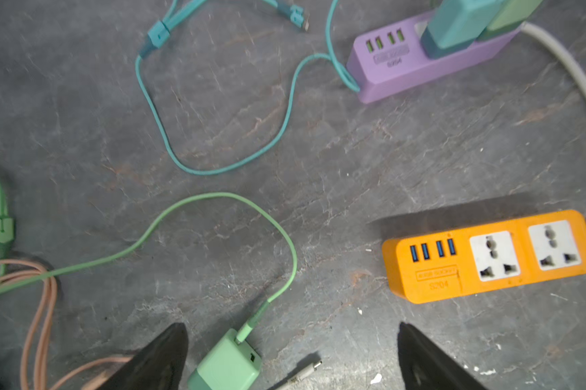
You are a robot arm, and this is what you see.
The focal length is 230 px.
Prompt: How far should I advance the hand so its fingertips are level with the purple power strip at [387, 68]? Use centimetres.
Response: 17.8 cm

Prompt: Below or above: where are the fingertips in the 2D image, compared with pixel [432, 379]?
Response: Above

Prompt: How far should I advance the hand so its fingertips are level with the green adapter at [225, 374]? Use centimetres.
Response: 4.2 cm

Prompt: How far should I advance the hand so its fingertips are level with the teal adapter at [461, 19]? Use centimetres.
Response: 14.9 cm

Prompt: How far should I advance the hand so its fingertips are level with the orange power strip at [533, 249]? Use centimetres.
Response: 8.5 cm

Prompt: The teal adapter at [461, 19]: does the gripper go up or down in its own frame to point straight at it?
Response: Up

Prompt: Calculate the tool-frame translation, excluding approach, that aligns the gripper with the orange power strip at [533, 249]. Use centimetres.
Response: 20.0 cm to the right, 2.6 cm down

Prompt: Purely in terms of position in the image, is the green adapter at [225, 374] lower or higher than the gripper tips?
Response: Lower

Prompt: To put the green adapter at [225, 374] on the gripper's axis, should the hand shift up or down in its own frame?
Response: Down

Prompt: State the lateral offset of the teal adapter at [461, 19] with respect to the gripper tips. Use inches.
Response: 5.2 in to the right

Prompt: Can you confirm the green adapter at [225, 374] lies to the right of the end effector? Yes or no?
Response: No

